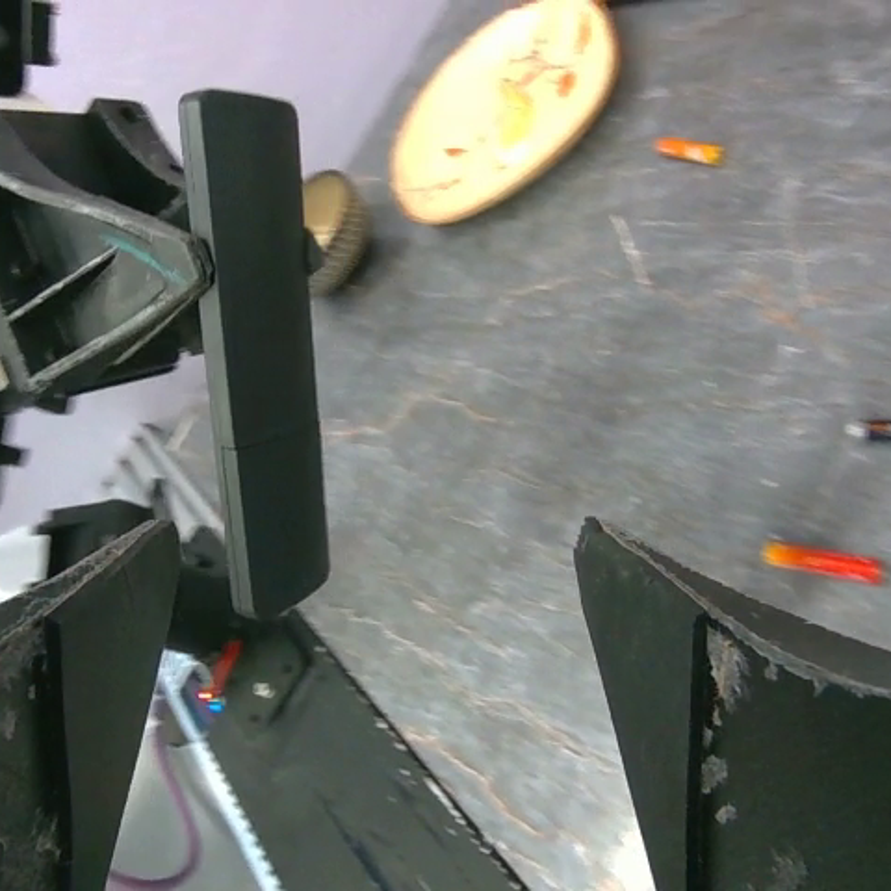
how much to nudge the hand left or right for the orange battery at pixel [836, 565] -> 0.187 m to the right, more or less.
What's the z-distance of the orange battery at pixel [836, 565] from the camera? -> 0.293 m.
